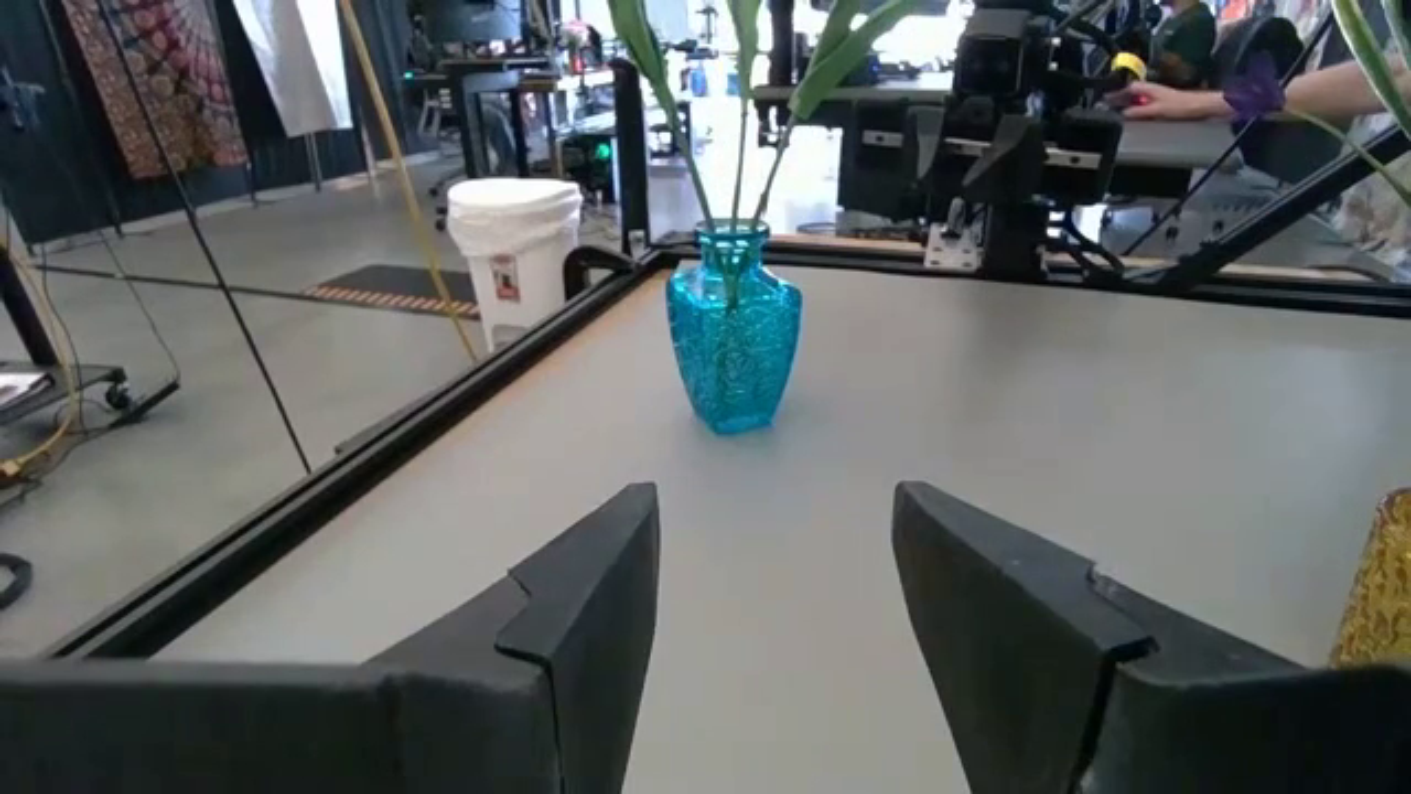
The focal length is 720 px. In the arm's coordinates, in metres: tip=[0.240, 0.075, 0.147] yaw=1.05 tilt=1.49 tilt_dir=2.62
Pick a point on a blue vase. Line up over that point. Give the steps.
Blue vase: pixel (735, 327)
Going straight down, the gripper lands: below the picture
Error right in the picture ≈ 0.003 m
Error up in the picture ≈ 0.316 m
Picture right, in the arm's axes = (cos(yaw), sin(yaw)) = (cos(1.05), sin(1.05)) = (0.498, 0.867)
Picture up, in the arm's axes = (-sin(yaw), cos(yaw)) = (-0.867, 0.498)
Move = error right * picture right + error up * picture up = 0.003 * (0.498, 0.867) + 0.316 * (-0.867, 0.498) = (-0.272, 0.160) m
Goal = tip + move = (0.240, 0.075) + (-0.272, 0.160) = (-0.032, 0.235) m
Distance to move = sqrt((-0.272)^2 + 0.160^2) = 0.316 m
Lined up already (within 0.02 m)? 0.316 >= 0.02, so no
